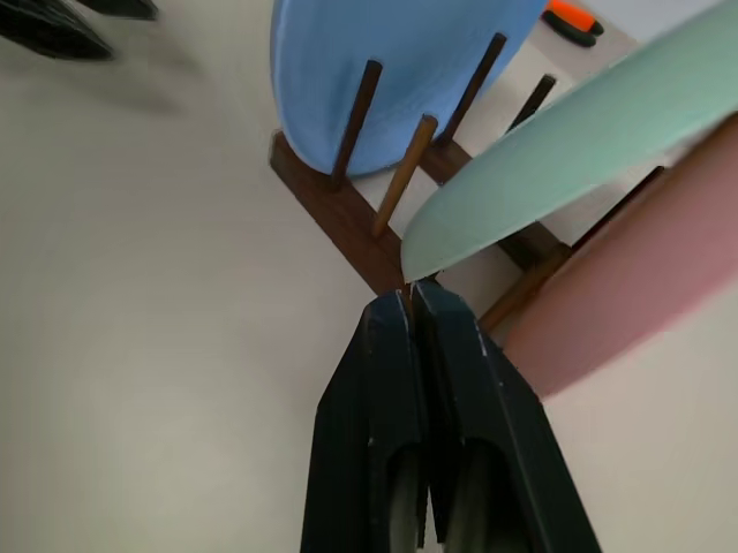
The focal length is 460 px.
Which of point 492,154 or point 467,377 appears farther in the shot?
point 492,154

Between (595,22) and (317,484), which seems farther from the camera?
(595,22)

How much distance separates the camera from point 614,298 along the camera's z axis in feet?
0.39

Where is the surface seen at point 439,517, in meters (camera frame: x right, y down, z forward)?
(0.012, 0.036, 0.067)

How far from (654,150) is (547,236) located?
0.630 ft

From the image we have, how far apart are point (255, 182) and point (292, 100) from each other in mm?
77

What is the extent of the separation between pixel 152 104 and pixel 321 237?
13.3 cm

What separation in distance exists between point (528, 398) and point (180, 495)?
0.16m

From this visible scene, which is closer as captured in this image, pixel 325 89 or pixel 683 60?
pixel 683 60

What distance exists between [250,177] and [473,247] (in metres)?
0.18

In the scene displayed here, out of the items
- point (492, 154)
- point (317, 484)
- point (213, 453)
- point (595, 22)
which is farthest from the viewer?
point (595, 22)

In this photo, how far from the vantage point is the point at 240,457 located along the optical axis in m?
0.19

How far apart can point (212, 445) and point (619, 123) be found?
0.18m

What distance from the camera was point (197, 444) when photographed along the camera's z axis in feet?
0.61

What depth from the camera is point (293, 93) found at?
20.2cm

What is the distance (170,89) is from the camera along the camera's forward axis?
0.932ft

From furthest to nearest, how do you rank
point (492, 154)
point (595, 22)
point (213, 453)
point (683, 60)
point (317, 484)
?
point (595, 22) > point (213, 453) > point (492, 154) > point (683, 60) > point (317, 484)

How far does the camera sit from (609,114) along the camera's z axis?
0.11 metres

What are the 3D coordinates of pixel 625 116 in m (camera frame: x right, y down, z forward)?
(0.061, -0.037, 0.105)

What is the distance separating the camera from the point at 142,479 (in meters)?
0.17

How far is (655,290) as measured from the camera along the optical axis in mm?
110

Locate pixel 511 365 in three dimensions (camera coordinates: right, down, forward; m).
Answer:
(0.023, 0.014, 0.069)

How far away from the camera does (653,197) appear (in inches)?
4.66
